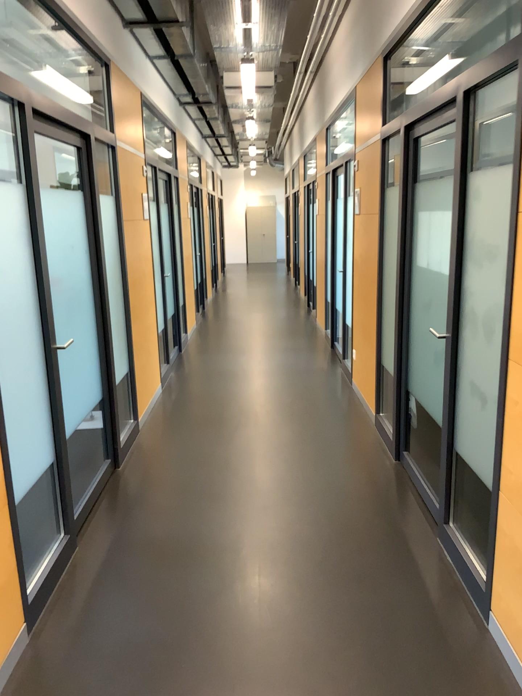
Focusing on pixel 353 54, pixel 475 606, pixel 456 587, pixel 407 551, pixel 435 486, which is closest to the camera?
pixel 475 606

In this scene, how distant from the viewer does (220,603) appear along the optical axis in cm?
243

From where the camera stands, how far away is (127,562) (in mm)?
2721

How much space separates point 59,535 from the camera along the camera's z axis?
8.86 ft

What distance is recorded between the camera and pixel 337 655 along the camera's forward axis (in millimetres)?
2125

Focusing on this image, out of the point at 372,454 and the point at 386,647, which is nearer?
the point at 386,647

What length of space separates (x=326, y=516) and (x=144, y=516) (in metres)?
0.98

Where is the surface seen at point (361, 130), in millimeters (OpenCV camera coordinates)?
(798, -1646, 4559)

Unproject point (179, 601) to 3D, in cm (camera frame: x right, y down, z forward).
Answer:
(-34, 110, 245)

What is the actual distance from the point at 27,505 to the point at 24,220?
45.1 inches

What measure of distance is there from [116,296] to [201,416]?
131 cm

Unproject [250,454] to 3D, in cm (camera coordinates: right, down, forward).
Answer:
(-7, 77, 394)

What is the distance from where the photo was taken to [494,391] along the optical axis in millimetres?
2217

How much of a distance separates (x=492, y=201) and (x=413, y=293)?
45.1 inches

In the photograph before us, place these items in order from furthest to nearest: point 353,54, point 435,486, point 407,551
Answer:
1. point 353,54
2. point 435,486
3. point 407,551

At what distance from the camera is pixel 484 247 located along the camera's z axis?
2.27 m

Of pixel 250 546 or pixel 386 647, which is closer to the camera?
pixel 386 647

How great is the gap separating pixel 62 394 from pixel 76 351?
0.38 metres

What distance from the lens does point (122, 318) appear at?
3.97 m

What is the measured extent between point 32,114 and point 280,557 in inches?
90.7

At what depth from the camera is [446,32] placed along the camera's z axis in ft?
13.4

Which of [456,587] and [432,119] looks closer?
[456,587]

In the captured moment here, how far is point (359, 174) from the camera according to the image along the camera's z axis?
4.56 m
